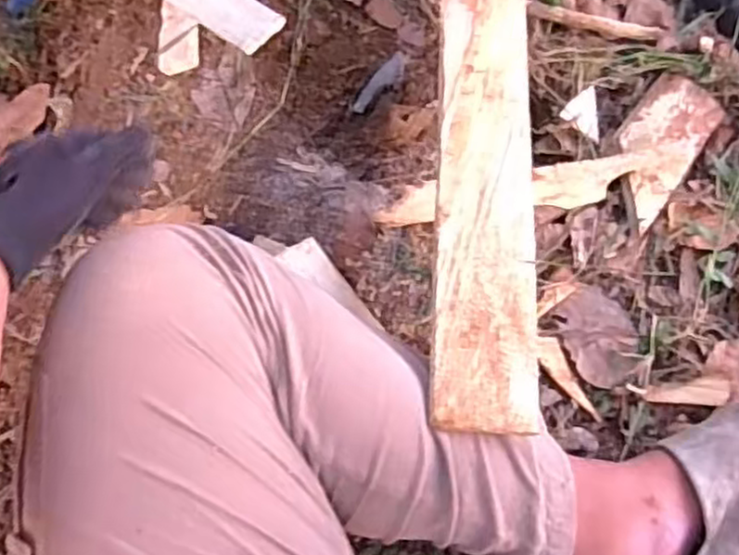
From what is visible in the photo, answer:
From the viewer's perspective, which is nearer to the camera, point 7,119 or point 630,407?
point 630,407

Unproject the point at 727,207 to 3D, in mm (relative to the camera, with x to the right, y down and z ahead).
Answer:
(397, -78, 771)

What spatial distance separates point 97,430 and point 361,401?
6.64 inches

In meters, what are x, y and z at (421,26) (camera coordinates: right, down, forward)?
(0.061, -0.295, 0.821)

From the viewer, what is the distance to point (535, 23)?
81.6 cm

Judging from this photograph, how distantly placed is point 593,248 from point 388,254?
0.723ft

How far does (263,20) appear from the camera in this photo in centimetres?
72.1

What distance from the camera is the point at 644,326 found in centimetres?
72.4

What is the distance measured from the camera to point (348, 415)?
1.701 ft

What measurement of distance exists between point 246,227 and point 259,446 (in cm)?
30.1

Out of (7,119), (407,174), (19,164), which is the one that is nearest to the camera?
(19,164)

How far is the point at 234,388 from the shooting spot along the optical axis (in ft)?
1.635

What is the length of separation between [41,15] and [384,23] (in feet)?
1.574

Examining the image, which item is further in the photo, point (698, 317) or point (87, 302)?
point (698, 317)

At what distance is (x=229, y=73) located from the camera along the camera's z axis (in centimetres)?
78.0

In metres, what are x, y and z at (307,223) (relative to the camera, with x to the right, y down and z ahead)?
(-0.061, -0.056, 0.730)

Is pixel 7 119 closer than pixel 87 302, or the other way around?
pixel 87 302

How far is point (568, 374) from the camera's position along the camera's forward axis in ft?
2.269

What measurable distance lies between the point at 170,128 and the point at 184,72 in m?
0.067

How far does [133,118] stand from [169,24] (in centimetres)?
11.4

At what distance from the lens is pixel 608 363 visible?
694 millimetres

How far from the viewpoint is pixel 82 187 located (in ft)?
1.667

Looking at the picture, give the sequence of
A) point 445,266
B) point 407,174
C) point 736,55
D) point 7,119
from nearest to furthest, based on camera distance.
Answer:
1. point 445,266
2. point 407,174
3. point 736,55
4. point 7,119
